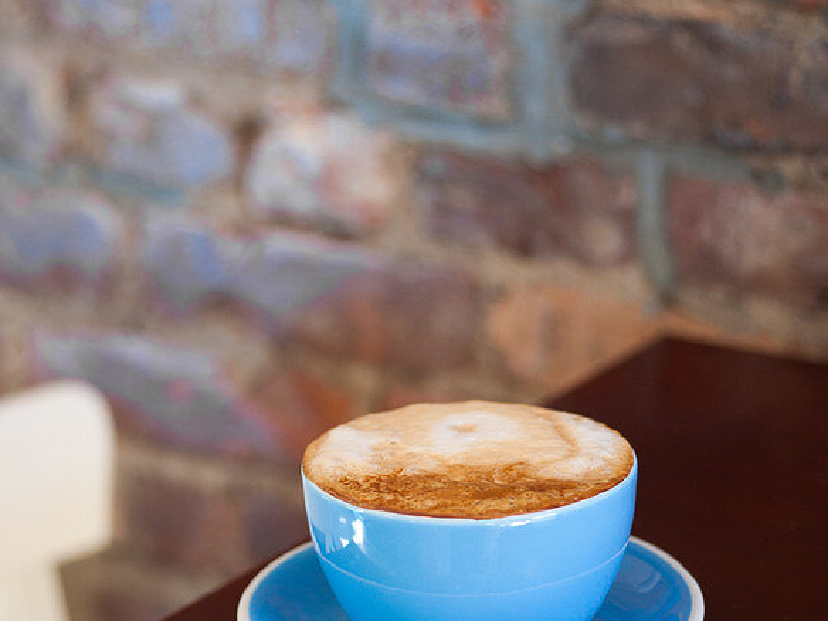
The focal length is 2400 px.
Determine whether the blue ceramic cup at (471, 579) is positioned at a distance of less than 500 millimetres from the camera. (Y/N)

N

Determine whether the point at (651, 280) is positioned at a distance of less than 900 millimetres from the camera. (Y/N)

N

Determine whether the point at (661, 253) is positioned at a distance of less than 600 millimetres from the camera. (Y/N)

N

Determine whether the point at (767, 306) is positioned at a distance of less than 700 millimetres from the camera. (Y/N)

N

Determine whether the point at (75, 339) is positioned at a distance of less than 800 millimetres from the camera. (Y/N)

N

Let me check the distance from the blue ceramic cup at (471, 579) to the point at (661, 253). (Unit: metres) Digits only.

0.579

